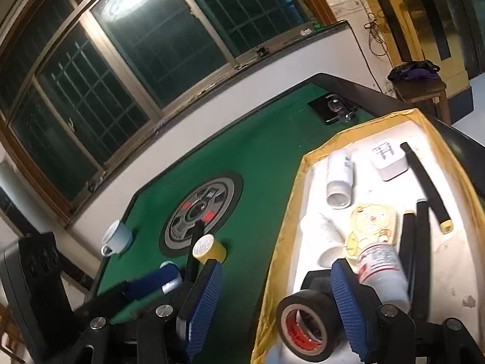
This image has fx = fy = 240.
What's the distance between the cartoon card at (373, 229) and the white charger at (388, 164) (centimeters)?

9.0 centimeters

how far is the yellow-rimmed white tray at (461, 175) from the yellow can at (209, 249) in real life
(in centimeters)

30.5 centimeters

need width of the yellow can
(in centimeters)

4.9 centimeters

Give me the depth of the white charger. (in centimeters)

24.8 centimeters

